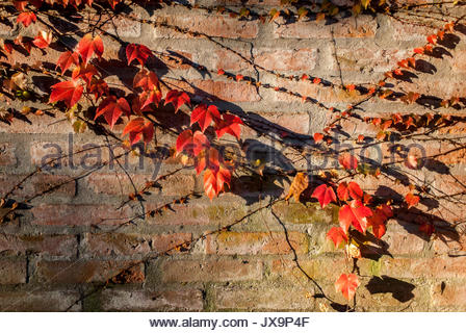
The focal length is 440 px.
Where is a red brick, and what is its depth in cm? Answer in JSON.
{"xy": [85, 272], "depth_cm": 102.2}
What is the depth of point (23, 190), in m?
1.007
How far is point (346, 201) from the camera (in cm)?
101.3
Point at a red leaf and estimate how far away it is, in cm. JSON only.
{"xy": [112, 109], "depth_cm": 97.7}
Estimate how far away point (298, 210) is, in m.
1.031
